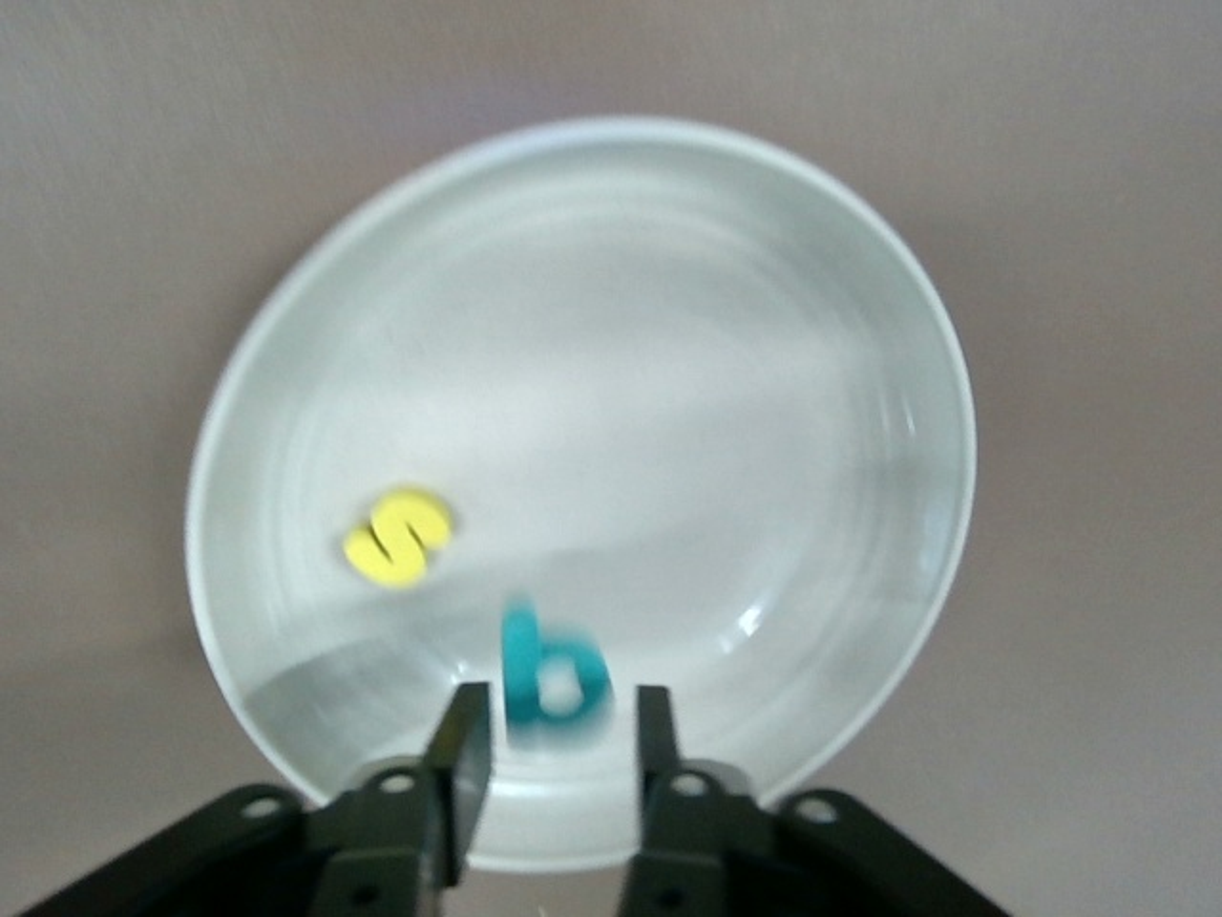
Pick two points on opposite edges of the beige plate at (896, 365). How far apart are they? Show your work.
Physical span ≈ 19.3 cm
Edge pixels: (204, 646), (956, 336)
Apparent span = √((956 − 204)² + (646 − 336)²) = 813 px
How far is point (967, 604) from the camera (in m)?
0.258
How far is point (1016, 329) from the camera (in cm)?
22.5
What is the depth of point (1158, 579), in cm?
28.1
